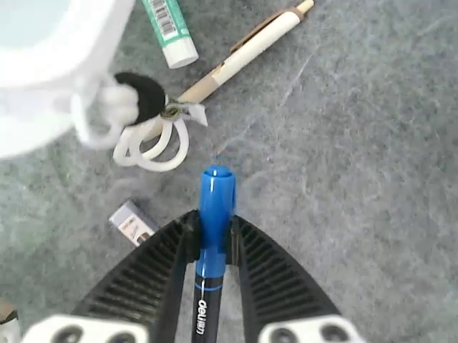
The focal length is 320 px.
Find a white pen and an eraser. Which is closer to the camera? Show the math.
White pen: pixel (247, 53), depth ~ 20.2 cm
Eraser: pixel (133, 221), depth ~ 22.4 cm
Comparison: 20.2 < 22.4
Closer to the camera: white pen
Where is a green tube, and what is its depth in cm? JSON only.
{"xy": [167, 29], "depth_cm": 19.7}
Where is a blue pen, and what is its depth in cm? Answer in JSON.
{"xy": [216, 190], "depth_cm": 12.7}
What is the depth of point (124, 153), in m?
0.221
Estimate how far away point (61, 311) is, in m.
0.255
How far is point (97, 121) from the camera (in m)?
0.224
